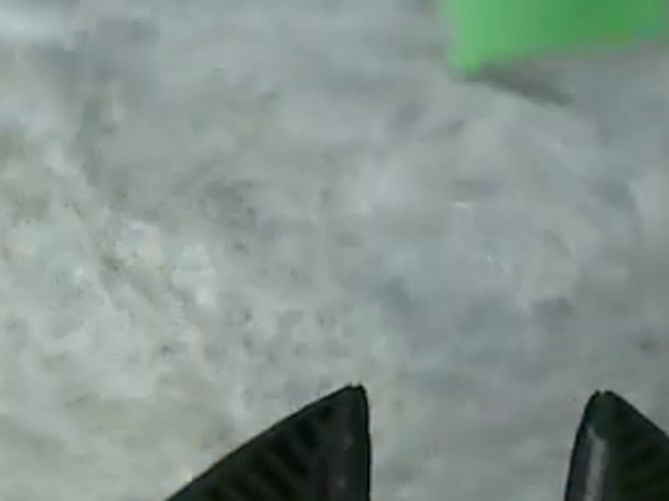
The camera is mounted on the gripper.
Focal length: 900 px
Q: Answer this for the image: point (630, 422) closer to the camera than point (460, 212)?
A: Yes
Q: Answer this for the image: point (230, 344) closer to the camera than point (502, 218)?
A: No
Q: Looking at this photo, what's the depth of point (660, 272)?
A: 17.6 centimetres
